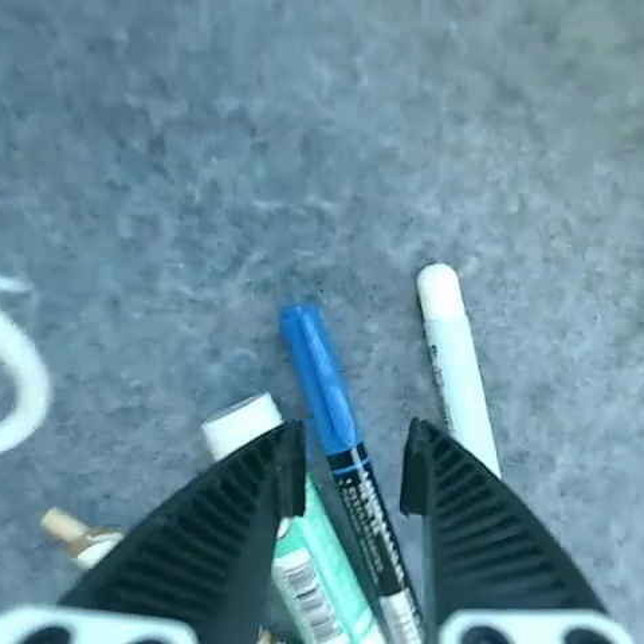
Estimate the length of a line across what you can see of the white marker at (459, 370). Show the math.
Actual size ≈ 1.2 cm
Opposite edges: (435, 376), (477, 367)
Apparent size = √((477 − 435)² + (376 − 367)²) = 43 px
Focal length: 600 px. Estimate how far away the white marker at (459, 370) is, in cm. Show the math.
Distance from the camera = focal length × actual size ÷ apparent size = 600 × 1.2 ÷ 43 = 16.7 cm
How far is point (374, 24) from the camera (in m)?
0.171
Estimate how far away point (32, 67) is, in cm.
16.6
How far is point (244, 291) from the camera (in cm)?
16.9
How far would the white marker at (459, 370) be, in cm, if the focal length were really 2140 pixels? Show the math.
Distance from the camera = focal length × actual size ÷ apparent size = 2140 × 1.2 ÷ 43 = 59.7 cm
